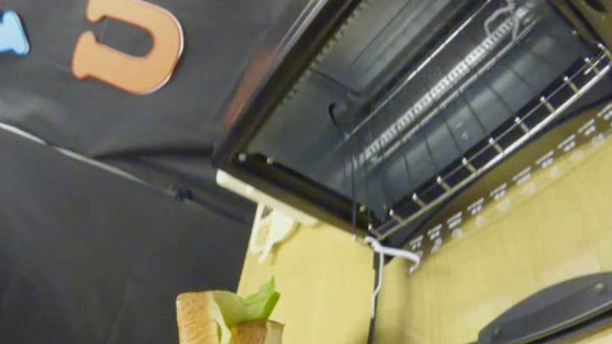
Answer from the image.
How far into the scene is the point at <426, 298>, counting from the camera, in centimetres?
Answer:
23
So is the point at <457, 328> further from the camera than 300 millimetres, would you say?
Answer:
no
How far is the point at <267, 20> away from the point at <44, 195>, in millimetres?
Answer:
839
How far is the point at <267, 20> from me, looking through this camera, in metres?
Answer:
0.66
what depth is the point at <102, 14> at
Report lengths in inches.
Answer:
27
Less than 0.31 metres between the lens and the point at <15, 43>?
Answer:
no
